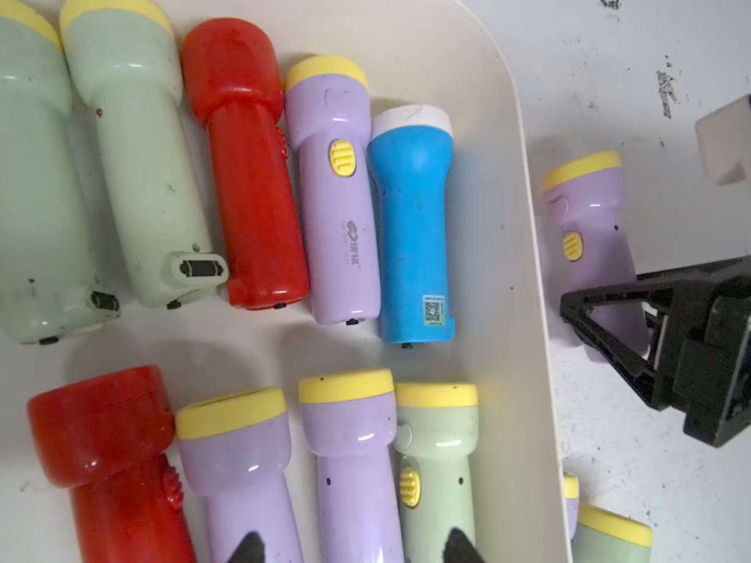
To get the lilac flashlight at [348, 407] sliding toward the red flashlight at [231, 72], which side of it do I hit, right or left, camera view? Answer: Right
Suppose the red flashlight at [231, 72] gets flicked horizontally so it crosses the whole picture before leaving. Does it go right or left? Answer: Right
